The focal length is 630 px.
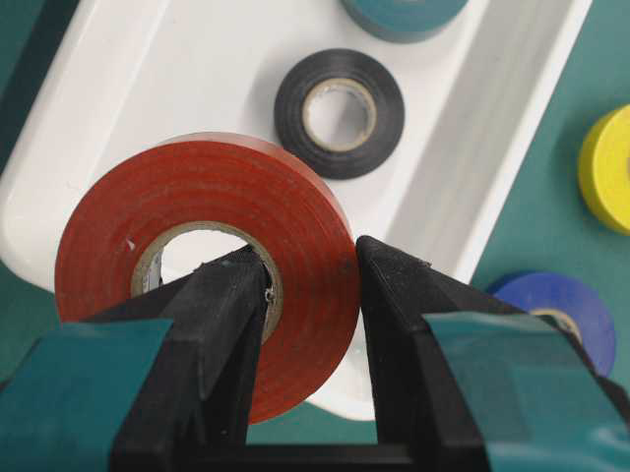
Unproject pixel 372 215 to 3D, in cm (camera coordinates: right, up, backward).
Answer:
(3.6, 0.9, -33.8)

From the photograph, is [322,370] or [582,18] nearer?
[322,370]

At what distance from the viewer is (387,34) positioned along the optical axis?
0.327m

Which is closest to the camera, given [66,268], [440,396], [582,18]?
[440,396]

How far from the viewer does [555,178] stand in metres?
0.342

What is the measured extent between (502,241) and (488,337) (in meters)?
0.268

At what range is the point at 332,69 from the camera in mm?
314

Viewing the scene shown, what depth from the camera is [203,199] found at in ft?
0.473

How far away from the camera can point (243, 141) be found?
146mm

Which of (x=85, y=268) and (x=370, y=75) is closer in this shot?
(x=85, y=268)

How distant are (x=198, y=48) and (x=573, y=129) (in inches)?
8.19

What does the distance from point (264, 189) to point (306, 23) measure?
0.217 meters

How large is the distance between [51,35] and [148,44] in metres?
0.052

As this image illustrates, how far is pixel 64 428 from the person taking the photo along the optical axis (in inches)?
2.84

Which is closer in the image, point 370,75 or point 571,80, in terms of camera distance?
point 370,75

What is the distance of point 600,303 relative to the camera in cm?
32.5

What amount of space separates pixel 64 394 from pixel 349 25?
0.294 metres

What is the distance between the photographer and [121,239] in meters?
0.147

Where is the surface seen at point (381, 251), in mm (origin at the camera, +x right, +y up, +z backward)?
(18, -5, -146)

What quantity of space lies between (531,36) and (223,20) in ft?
0.526

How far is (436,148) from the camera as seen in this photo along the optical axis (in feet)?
1.111

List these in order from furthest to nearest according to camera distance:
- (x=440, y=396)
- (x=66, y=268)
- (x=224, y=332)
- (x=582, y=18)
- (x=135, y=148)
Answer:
(x=135, y=148), (x=582, y=18), (x=66, y=268), (x=224, y=332), (x=440, y=396)

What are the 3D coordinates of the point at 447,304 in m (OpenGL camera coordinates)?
(0.024, -0.012, -0.105)
